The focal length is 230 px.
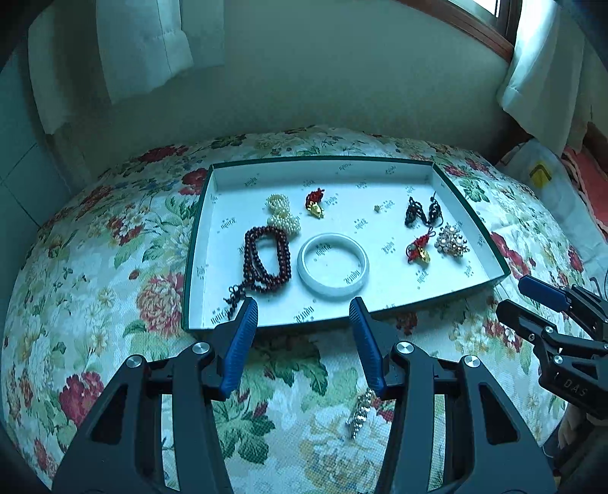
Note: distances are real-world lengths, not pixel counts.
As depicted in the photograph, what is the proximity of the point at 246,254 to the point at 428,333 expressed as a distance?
18.7cm

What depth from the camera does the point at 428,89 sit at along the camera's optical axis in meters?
0.45

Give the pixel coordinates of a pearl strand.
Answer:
(281, 215)

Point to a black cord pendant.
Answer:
(418, 211)

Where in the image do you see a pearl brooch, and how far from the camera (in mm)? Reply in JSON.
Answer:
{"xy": [451, 241], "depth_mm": 238}

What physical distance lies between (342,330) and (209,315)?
115mm

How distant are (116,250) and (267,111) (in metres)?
0.41

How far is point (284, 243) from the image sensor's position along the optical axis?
0.743 feet

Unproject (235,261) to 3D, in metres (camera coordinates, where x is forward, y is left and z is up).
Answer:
(0.224, 0.067, -0.016)

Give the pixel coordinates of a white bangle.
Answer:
[333, 264]

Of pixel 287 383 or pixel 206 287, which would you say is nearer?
pixel 287 383

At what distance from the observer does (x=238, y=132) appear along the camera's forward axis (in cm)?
44.2

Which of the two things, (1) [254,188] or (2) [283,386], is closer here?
(2) [283,386]

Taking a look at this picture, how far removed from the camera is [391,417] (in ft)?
0.46

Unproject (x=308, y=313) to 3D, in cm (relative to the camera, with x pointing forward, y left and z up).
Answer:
(19.5, -0.4, -5.9)

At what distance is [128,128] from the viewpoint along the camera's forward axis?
1.250 feet

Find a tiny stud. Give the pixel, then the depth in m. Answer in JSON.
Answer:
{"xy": [377, 208], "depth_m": 0.278}

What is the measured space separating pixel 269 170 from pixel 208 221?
0.345ft

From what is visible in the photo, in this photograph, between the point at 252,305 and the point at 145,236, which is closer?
the point at 252,305

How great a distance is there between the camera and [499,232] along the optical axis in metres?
0.28

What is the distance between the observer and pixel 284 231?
0.24 metres

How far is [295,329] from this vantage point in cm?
16.6
